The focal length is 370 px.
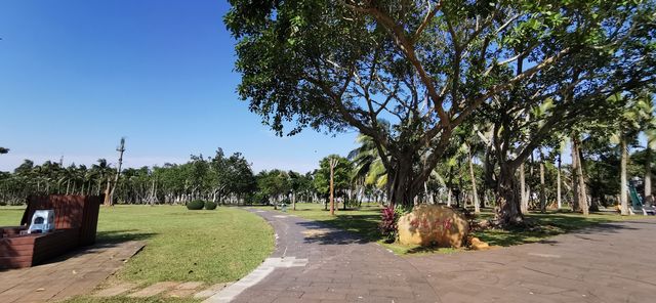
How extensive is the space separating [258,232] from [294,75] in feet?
22.7

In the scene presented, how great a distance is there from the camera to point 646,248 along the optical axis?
11789 mm

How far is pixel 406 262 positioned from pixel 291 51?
26.1 feet

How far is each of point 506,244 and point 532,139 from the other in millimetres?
7817

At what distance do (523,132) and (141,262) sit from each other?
20726mm

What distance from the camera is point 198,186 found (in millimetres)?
74750

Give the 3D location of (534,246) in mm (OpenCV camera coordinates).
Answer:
(6822, 3131, 12266)

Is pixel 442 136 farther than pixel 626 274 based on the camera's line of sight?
Yes

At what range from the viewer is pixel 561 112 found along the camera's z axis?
17.4m

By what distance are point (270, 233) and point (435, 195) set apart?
56.1 metres

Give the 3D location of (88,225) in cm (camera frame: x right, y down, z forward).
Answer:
(-765, 238, 1188)

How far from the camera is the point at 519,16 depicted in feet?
42.3

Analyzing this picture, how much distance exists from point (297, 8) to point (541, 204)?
3900cm

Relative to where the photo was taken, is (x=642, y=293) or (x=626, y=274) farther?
(x=626, y=274)

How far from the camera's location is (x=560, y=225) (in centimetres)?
1945

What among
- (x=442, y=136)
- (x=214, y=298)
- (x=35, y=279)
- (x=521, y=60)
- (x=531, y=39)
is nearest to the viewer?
(x=214, y=298)

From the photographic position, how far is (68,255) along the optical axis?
9953 mm

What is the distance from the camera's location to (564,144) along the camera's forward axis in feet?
119

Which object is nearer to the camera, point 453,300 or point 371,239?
point 453,300

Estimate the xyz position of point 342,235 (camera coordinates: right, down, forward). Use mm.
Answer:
(599, 3408, 14969)

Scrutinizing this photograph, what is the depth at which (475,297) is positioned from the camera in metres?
6.12

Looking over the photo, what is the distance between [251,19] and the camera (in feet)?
27.0

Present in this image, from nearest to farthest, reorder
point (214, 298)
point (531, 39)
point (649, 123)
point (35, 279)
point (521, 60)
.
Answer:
point (214, 298), point (35, 279), point (531, 39), point (521, 60), point (649, 123)
